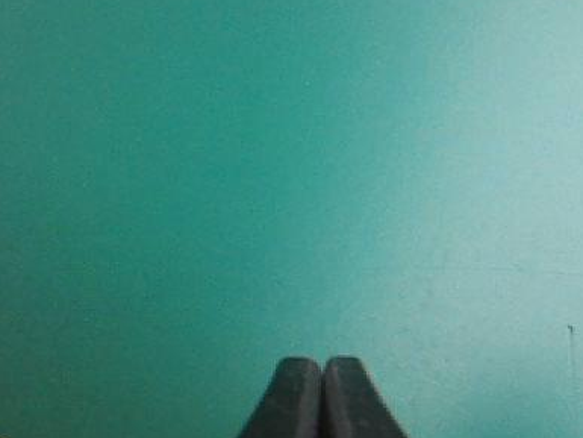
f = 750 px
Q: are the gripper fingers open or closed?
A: closed, or very nearly
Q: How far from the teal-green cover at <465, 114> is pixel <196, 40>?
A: roughly 128 millimetres
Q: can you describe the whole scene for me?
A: a smooth teal-green surface fills nearly the whole view, with a pale glare brightening the right side. two dark gripper fingers poke in at the bottom, side by side. there's a small dark mark with a thin line near the lower right edge.
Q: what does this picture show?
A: it's a close view of a plain green surface with the dark tips of a gripper at the bottom edge.
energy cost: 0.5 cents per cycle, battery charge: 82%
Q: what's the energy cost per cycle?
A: it's 0.5 cents per cycle.
